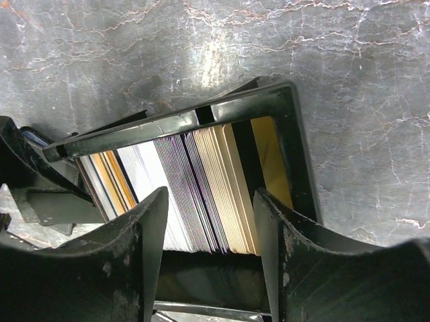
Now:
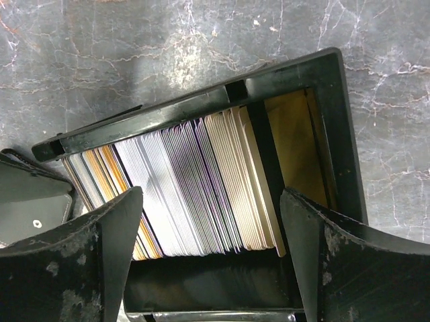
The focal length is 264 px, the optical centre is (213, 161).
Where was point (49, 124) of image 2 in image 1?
[56, 100]
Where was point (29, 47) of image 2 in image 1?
[34, 27]
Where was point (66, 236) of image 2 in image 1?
on the gripper
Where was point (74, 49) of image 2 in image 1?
[69, 24]
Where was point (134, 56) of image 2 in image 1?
[120, 23]
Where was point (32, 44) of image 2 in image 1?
[36, 24]
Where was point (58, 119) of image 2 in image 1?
[63, 93]
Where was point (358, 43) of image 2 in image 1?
out of view
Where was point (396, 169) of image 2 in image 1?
[389, 116]
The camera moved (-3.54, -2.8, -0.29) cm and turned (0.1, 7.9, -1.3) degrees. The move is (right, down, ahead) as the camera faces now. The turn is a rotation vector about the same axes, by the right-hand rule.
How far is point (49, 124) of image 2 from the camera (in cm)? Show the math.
Same point in image 1: (56, 100)
Lens distortion: small
Corrected for the turn = (56, 100) rotated by (-0.1, -7.9, 1.3) degrees = (4, 90)
Shift in x = 4 - 49 = -45 px
Pixels from centre = 4 - 213 = -209 px
Depth = (focal length * move right - pixels from centre * move ahead) / shift = (264 * (-3.54) - (-209) * (-0.29)) / (-45) = (-934.56 - 60.61) / (-45) = -995.17 / (-45) = 22.1 cm
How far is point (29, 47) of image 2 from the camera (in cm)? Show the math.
Same point in image 1: (34, 27)
Lens distortion: small
Corrected for the turn = (34, 27) rotated by (-0.1, -7.9, 1.3) degrees = (-21, 8)
Shift in x = -21 - 29 = -50 px
Pixels from centre = -21 - 213 = -234 px
Depth = (focal length * move right - pixels from centre * move ahead) / shift = (264 * (-3.54) - (-234) * (-0.29)) / (-50) = (-934.56 - 67.86) / (-50) = -1002.42 / (-50) = 20.0 cm
